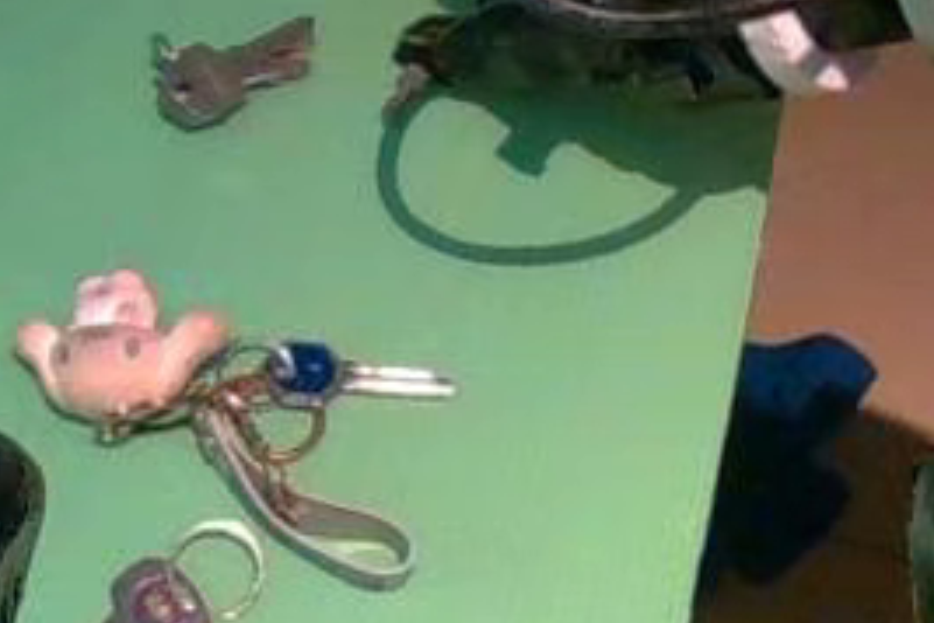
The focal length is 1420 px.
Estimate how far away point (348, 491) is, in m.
0.34
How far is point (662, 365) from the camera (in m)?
0.36
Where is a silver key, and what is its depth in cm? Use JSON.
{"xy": [306, 372], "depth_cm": 35.1}
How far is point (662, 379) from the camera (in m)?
0.36
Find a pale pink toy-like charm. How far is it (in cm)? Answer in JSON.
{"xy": [110, 365], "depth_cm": 33.6}
